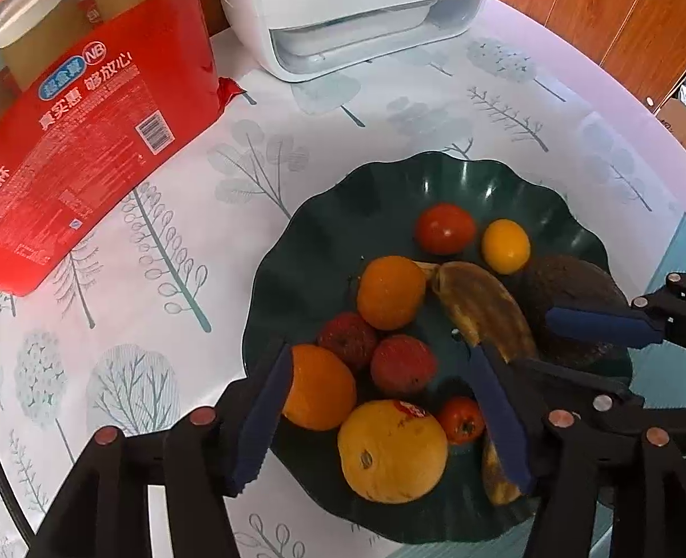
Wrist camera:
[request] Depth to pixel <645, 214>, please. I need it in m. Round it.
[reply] Depth: 0.23 meters.
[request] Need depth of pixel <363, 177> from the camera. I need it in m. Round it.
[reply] Estimated at 0.22 meters.
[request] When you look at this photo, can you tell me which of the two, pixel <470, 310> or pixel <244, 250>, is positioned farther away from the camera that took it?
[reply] The more distant is pixel <244, 250>.
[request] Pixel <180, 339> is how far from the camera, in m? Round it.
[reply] Roughly 0.22 meters.
